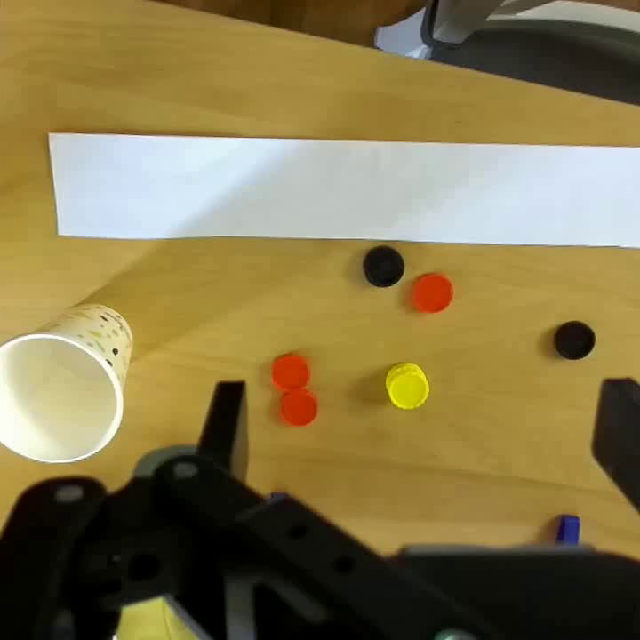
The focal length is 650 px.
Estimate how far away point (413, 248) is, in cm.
50.0
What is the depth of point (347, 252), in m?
0.500
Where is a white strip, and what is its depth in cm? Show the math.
Location: (442, 190)
Edge pixels: (457, 243), (459, 144)
Size in pixels = √((459 − 457)² + (243 − 144)²) = 99 px
True size ≈ 7.3 cm
Distance = focal length × true size / size in pixels = 650 × 7.3 / 99 = 47.9 cm
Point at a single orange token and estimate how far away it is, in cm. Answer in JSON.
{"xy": [431, 292], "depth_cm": 50.6}
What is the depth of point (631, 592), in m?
0.088
